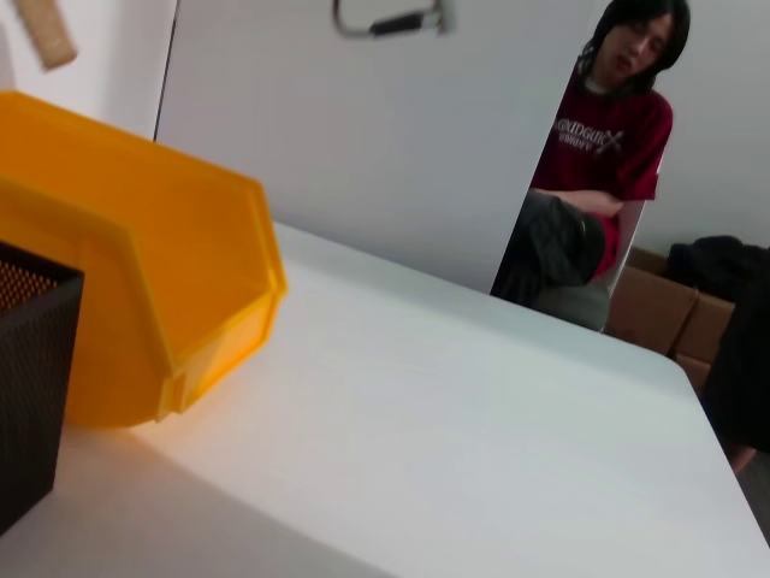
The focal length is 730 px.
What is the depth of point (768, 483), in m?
2.281
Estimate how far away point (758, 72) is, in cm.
256.5
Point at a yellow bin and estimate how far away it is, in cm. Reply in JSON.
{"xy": [144, 276], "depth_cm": 33.4}
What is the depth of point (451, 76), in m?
0.752
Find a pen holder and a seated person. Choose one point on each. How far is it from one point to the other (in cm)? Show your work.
Pen holder: at (30, 387), depth ≈ 28.8 cm
Seated person: at (596, 181), depth ≈ 221.8 cm
Gap across the image ≈ 87.7 cm
Depth gap = 221.8 - 28.8 = 193.0 cm
Straight-line distance = sqrt(gap across the image^2 + depth gap^2) = sqrt(87.7^2 + 193.0^2) = 212.0 cm
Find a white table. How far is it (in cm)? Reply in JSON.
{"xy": [481, 444], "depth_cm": 48.5}
